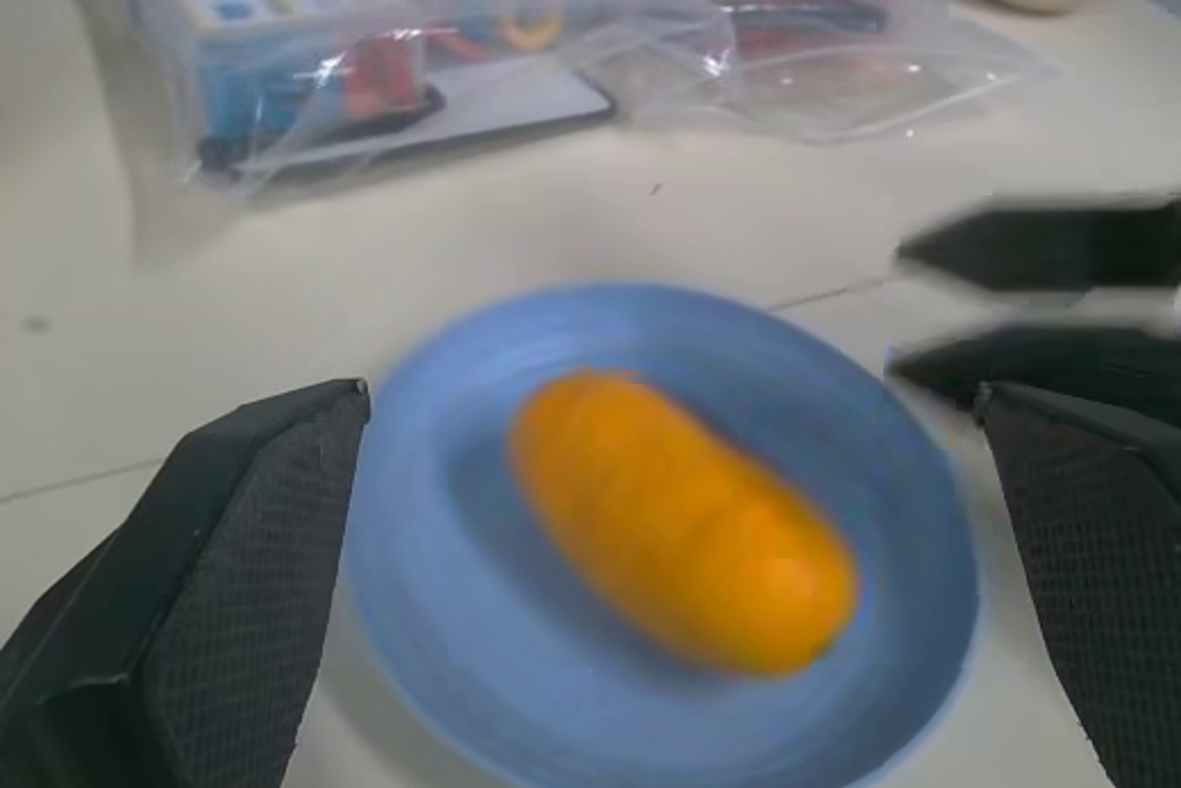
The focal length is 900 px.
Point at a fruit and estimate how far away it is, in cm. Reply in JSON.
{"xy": [700, 546], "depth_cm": 22.5}
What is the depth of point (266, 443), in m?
0.076
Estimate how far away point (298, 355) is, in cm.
32.0
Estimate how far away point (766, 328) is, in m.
0.322
